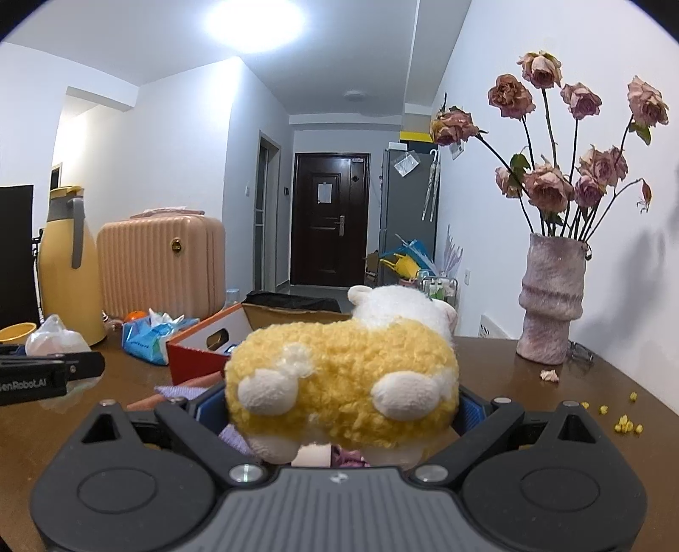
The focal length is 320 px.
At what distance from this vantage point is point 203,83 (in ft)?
7.760

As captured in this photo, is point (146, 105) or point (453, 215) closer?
point (453, 215)

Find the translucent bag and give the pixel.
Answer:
(55, 339)

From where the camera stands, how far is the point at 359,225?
474.8 centimetres

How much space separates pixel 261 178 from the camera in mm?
3731

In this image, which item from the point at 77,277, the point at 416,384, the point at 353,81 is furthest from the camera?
the point at 353,81

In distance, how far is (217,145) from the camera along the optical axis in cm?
251.8

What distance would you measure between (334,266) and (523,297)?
4473mm

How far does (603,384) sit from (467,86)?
2.078m

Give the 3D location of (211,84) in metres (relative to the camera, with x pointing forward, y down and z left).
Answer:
(2.365, -2.201, 1.283)

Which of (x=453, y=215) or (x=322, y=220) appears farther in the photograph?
(x=322, y=220)

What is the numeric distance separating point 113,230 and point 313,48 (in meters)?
2.830

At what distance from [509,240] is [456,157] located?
48.71 inches

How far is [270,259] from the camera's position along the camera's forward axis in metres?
4.080

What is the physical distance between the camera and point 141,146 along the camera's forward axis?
2.569 metres

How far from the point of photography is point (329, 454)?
220 mm

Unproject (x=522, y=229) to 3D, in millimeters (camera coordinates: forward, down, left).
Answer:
(1062, -302, -710)

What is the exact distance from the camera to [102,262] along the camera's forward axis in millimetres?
569

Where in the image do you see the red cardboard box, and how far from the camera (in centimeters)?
[199, 352], 34.6 centimeters
